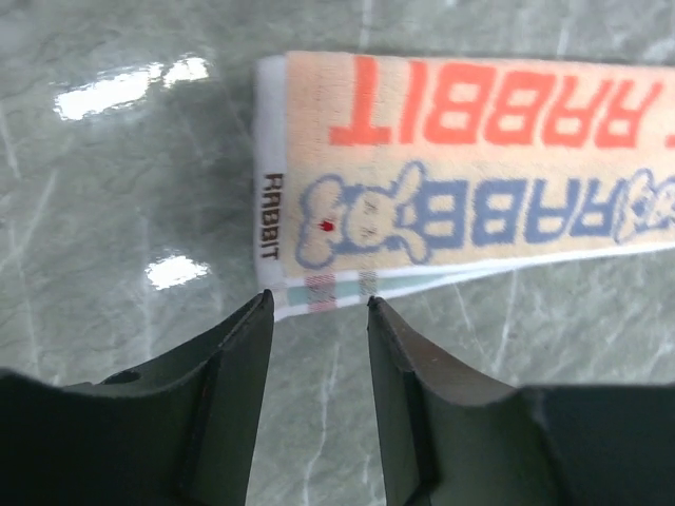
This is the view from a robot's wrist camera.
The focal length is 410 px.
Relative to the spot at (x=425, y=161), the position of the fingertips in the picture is lower.
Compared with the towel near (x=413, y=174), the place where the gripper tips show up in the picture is lower.
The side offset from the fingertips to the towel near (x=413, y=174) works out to 0.047 metres right.
